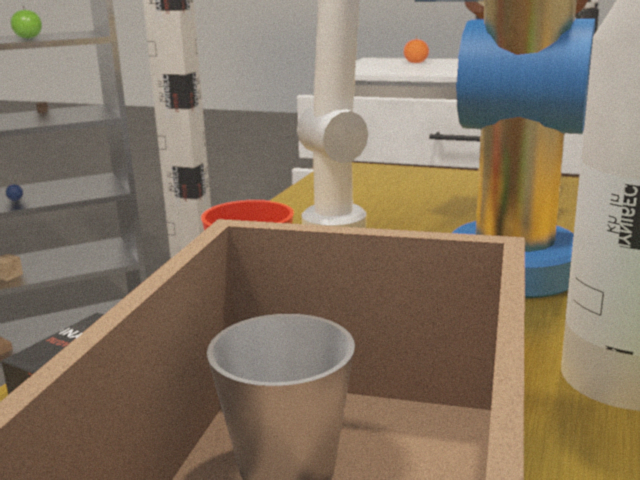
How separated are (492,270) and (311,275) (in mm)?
115

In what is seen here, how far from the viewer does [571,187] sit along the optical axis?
955 mm

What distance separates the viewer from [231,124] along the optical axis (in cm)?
481.4

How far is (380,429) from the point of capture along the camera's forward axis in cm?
46.4

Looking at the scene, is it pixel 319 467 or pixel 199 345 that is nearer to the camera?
pixel 319 467

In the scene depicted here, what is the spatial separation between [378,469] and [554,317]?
0.827 ft

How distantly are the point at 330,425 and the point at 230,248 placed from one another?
0.480ft

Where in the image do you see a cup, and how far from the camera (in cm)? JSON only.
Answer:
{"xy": [283, 412], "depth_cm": 37.8}

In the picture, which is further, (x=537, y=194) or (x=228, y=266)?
(x=537, y=194)

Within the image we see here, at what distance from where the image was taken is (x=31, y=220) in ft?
9.984

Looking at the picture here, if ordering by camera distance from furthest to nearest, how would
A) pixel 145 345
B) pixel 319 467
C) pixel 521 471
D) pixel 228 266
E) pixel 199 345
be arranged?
pixel 228 266
pixel 199 345
pixel 319 467
pixel 145 345
pixel 521 471

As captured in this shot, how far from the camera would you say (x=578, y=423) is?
469mm

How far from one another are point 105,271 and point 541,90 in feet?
5.128

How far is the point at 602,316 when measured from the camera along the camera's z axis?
1.551ft

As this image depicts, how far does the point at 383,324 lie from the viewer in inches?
18.83

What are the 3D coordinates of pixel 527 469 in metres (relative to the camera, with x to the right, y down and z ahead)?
(0.121, 0.134, 0.428)

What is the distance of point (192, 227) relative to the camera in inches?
80.34

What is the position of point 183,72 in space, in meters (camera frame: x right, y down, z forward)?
(-0.351, -0.431, 1.887)
